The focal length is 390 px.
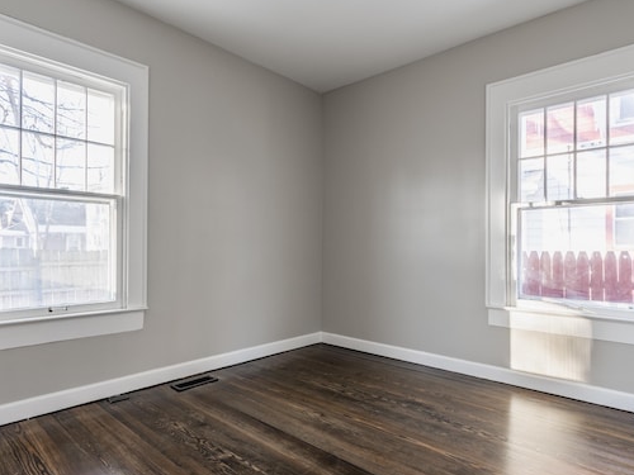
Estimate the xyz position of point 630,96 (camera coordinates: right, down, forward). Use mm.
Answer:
(2166, -972, 2811)

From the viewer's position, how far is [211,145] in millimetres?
3475

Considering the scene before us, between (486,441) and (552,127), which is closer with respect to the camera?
(486,441)

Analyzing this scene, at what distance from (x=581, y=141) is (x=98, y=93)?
3.58 m

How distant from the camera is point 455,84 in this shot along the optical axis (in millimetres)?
3578

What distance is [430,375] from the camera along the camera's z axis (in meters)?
3.39

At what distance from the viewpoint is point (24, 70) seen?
8.08 ft

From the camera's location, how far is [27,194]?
244 cm

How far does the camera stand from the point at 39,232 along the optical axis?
251 centimetres

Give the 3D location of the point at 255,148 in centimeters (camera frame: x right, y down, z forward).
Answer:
(-62, -88, 388)

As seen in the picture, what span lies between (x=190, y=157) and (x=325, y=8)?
159cm

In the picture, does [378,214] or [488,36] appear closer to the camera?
[488,36]

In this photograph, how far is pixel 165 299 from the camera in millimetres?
3120

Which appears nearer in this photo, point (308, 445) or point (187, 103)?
point (308, 445)

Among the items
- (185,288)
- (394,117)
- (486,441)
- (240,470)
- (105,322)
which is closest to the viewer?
(240,470)

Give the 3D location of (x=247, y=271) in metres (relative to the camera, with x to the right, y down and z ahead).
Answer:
(-0.69, 0.34, 3.80)

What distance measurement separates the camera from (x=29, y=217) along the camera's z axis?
8.11 ft

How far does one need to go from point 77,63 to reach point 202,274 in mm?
1805

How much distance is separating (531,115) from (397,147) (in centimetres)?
118

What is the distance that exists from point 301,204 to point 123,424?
8.99ft

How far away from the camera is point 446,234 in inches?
142

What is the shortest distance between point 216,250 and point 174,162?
0.84 m

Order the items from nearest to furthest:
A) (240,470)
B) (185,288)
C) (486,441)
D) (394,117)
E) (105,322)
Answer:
(240,470), (486,441), (105,322), (185,288), (394,117)
